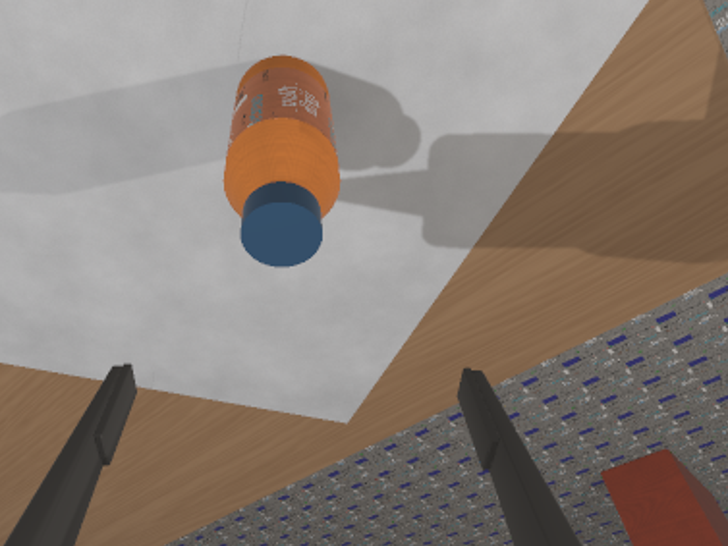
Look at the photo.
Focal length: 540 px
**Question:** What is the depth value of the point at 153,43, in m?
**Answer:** 0.249m

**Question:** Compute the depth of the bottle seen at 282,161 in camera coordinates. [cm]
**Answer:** 20.0cm

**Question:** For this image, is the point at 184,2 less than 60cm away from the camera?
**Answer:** yes

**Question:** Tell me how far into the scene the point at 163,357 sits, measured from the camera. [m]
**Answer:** 0.398m

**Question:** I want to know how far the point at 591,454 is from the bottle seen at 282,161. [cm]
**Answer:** 249.3cm

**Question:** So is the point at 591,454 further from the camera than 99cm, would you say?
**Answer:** yes

